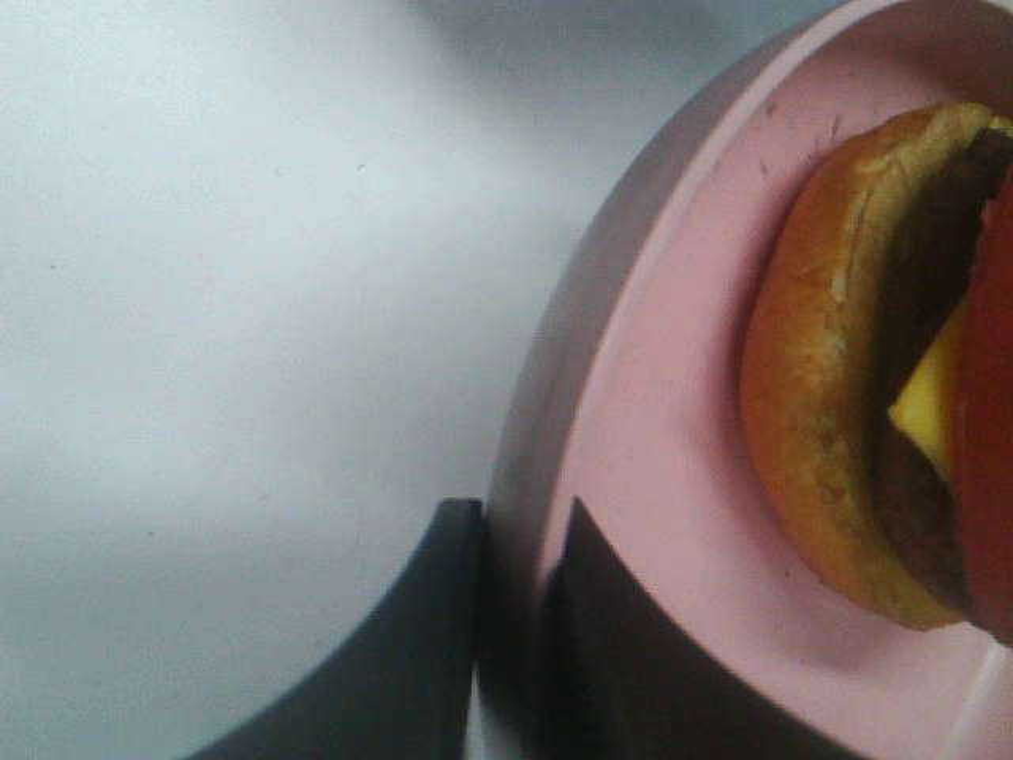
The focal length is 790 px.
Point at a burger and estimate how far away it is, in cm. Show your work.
Position in the image: (877, 379)
Endpoints: (876, 127), (876, 611)
Size in the image = 611 - 127 = 484 px
Real size: about 8.7 cm
Distance from the camera = focal length * real size / size in the image = 790 * 8.7 / 484 = 14.2 cm
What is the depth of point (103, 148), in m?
0.20
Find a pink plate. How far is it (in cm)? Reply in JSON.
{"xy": [624, 420], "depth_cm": 13.5}
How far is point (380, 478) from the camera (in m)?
0.25
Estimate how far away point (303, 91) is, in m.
0.22
